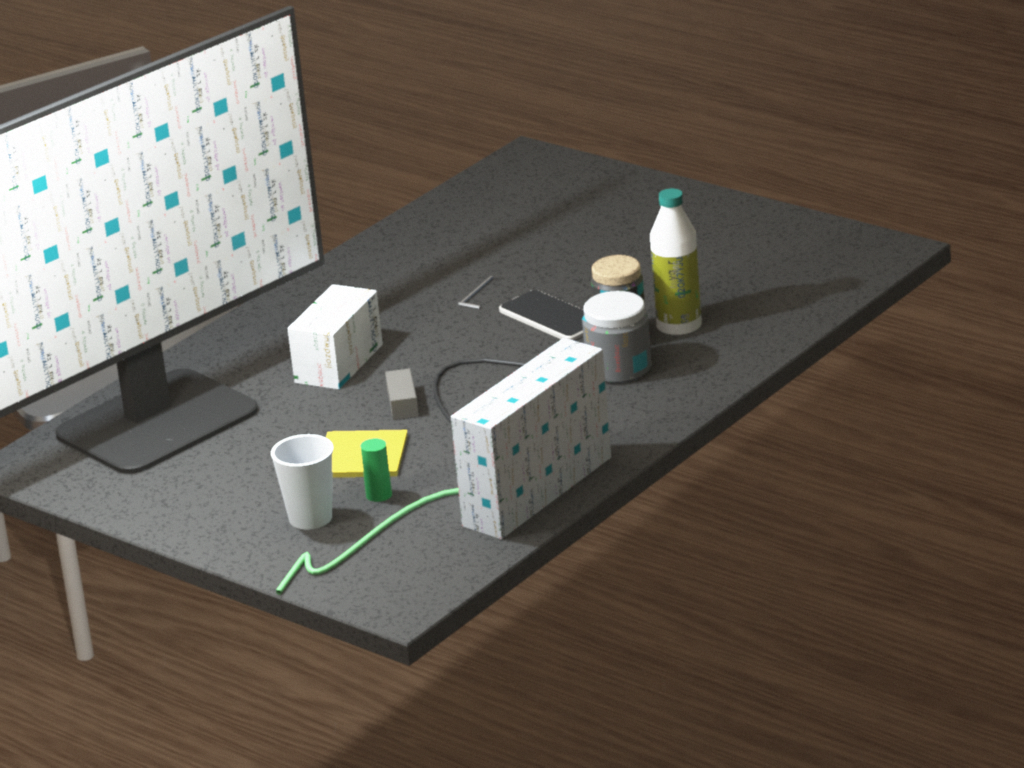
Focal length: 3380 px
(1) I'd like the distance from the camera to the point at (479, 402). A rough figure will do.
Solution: 4.0 m
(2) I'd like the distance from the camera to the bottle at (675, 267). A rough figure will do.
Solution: 4.3 m
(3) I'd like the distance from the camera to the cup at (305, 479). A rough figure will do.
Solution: 4.0 m
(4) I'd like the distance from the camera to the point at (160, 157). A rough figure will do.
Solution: 4.2 m
